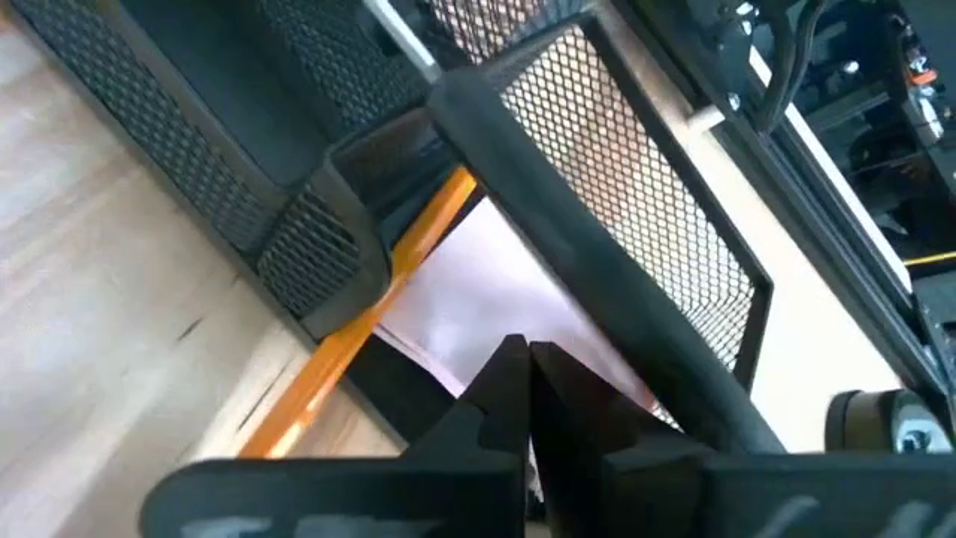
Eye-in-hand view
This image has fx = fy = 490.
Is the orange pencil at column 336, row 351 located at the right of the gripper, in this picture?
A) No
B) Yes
A
